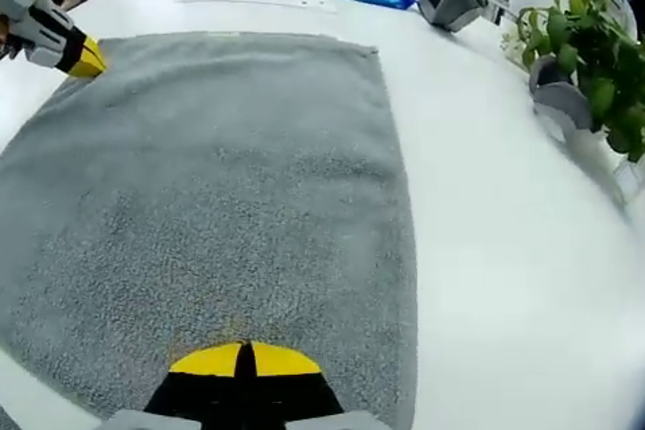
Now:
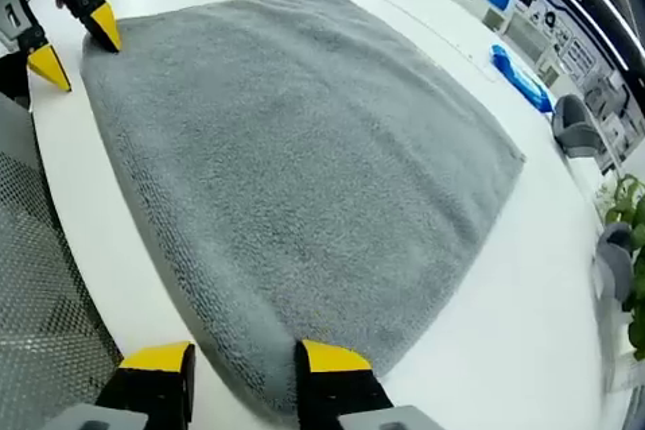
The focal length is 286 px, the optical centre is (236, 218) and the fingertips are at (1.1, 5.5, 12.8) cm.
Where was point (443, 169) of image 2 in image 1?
[313, 133]
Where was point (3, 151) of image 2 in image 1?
out of view
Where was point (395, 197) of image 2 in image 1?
[290, 209]
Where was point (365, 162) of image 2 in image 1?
[239, 201]
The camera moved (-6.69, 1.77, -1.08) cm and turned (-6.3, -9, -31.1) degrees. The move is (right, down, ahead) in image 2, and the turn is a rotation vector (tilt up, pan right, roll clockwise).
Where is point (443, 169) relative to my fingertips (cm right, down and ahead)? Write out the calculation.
In image 1: (313, 133)
Lens distortion: too large to triangulate
Depth ≈ 17.9 cm
Right of the camera ≈ 16.3 cm
Down from the camera ≈ -3.9 cm
Offset = (right, down, depth) − fingertips = (16.3, -3.9, 17.9) − (1.1, 5.5, 12.8) = (15.2, -9.4, 5.1) cm
Would the fingertips close on that exact spot? no
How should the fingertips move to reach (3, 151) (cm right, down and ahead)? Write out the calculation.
In image 1: out of view, so can't triangulate
Depth ≈ 14.5 cm
Right of the camera ≈ -16.2 cm
Down from the camera ≈ -4.7 cm
Offset = (right, down, depth) − fingertips = (-16.2, -4.7, 14.5) − (1.1, 5.5, 12.8) = (-17.3, -10.2, 1.7) cm
Would the fingertips close on that exact spot? no
